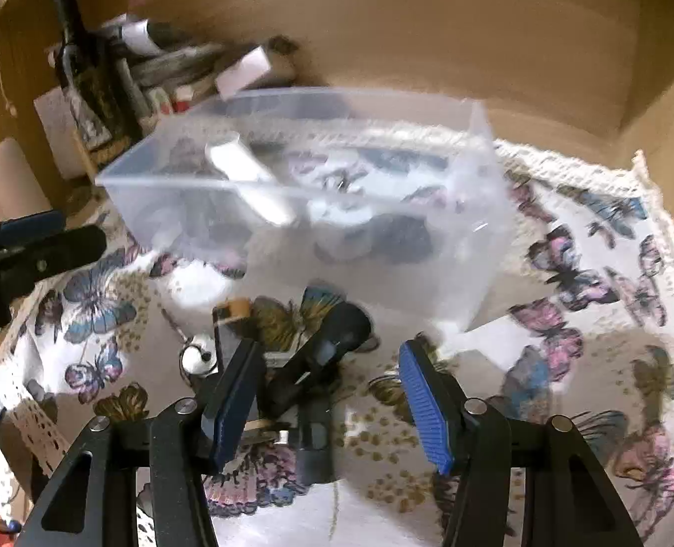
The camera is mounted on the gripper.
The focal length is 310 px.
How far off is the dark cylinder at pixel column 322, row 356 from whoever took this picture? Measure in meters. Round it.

0.12 m

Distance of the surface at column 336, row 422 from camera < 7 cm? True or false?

false

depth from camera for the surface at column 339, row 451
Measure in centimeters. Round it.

12 cm

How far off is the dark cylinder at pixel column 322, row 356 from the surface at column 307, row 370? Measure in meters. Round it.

0.01 m

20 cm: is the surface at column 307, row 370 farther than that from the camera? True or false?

false

